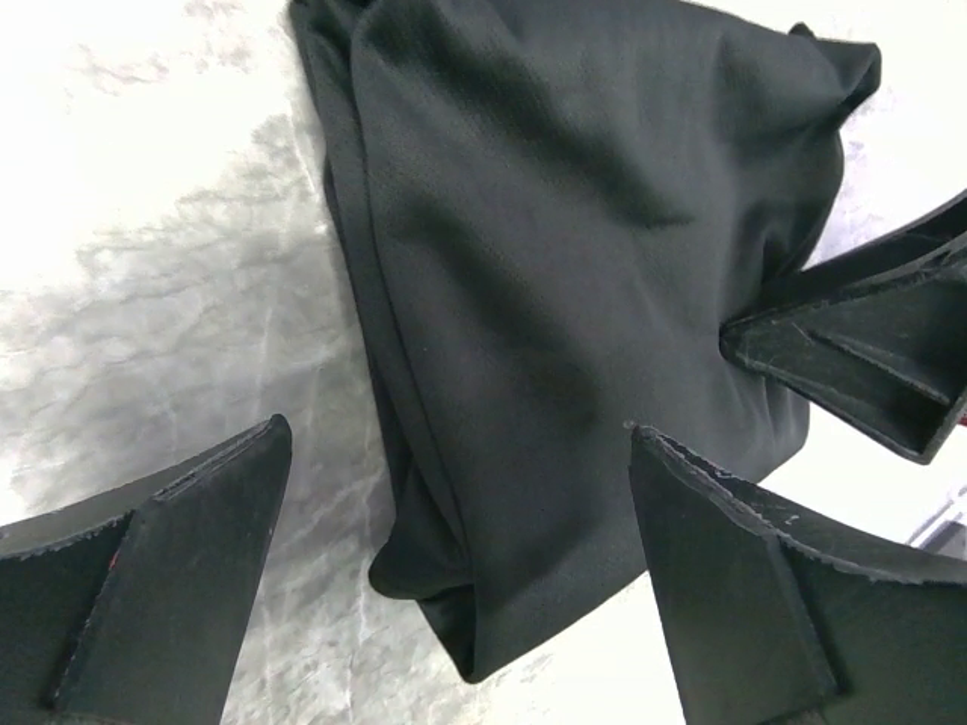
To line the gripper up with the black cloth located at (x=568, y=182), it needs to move 3.1 cm to the right.
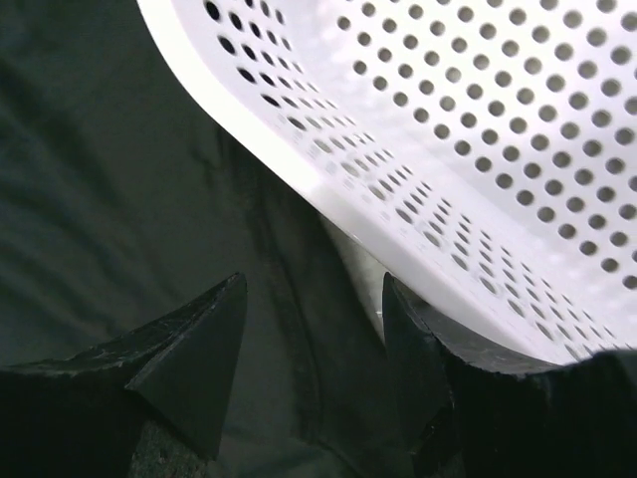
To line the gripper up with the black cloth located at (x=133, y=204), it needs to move 10.8 cm to the left.
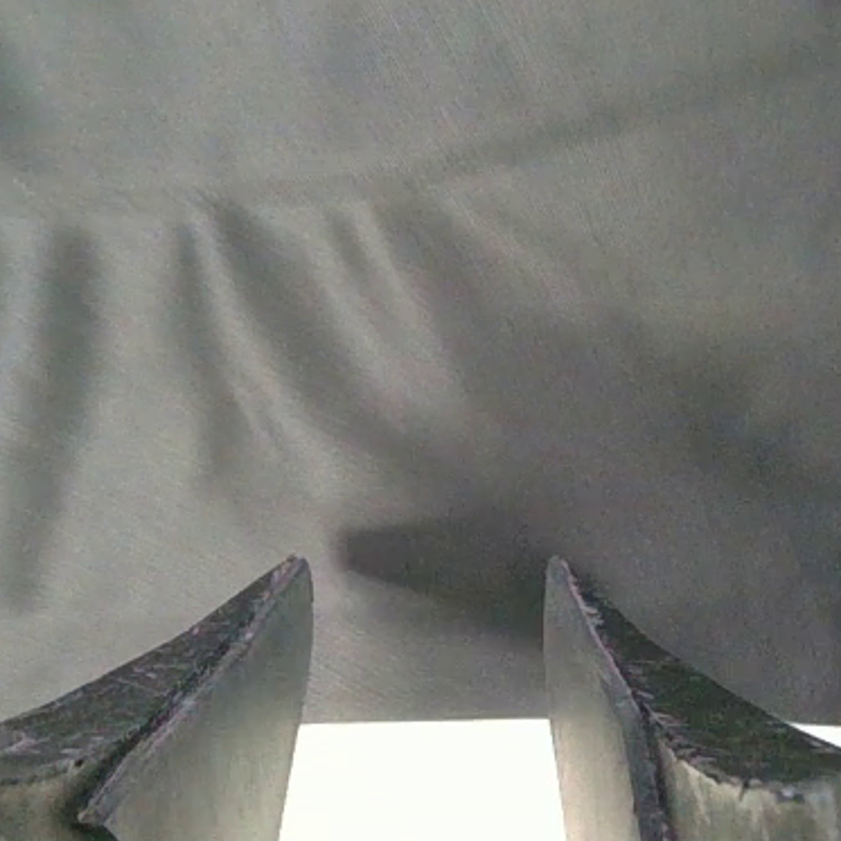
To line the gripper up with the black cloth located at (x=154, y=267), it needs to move 4.6 cm to the left.
